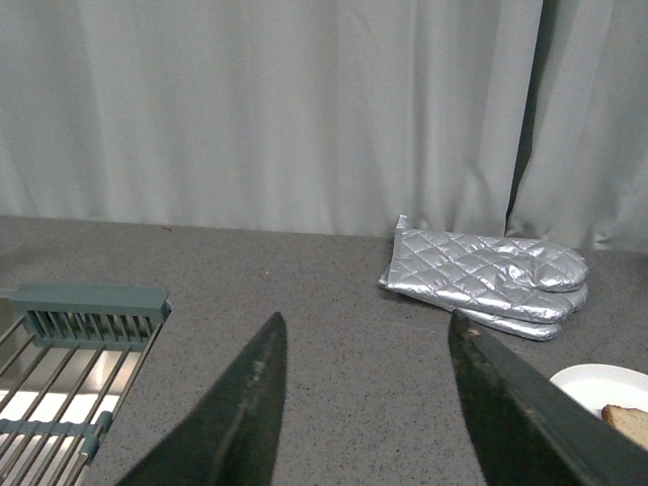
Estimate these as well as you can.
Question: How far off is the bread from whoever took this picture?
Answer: around 14.6 inches

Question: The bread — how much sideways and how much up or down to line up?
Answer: 10.8 inches to the right, 10.1 inches down

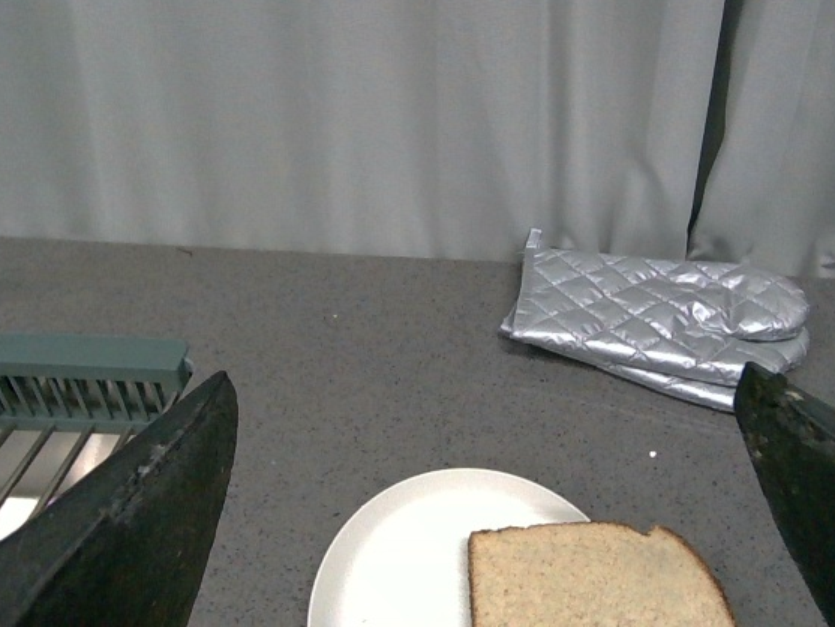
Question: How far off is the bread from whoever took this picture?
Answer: around 13.3 inches

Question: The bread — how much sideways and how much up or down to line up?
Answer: 3.0 inches to the right, 9.8 inches down

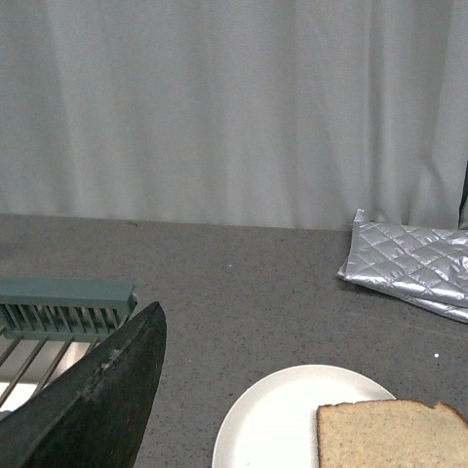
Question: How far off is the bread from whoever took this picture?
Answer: around 13.3 inches

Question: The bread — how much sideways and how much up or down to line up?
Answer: 2.9 inches to the right, 9.8 inches down

